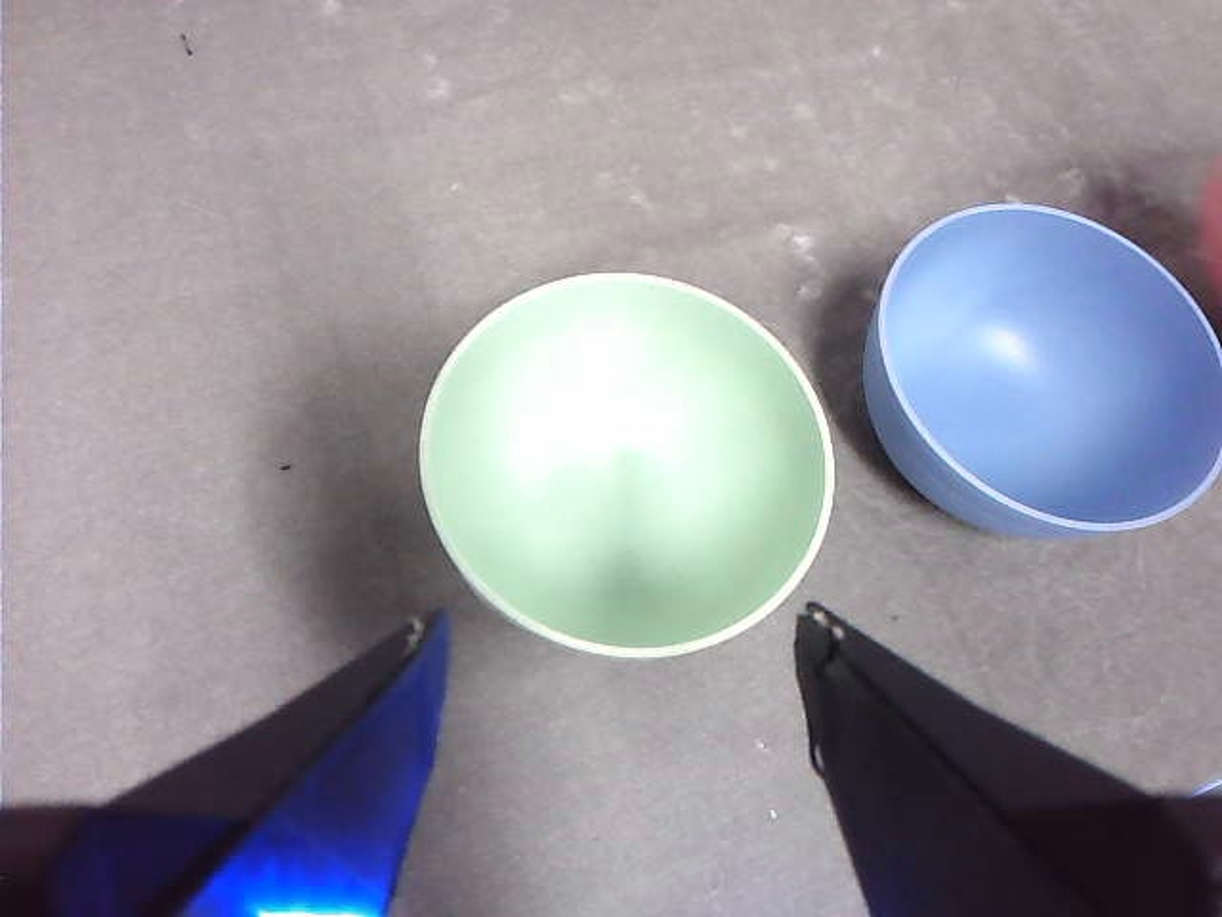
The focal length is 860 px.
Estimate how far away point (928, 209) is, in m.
0.473
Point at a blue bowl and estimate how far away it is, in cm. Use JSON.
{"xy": [1045, 367], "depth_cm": 41.9}
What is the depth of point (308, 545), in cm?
36.4
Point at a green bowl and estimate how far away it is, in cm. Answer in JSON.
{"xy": [625, 444], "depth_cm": 39.0}
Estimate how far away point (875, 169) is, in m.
0.481
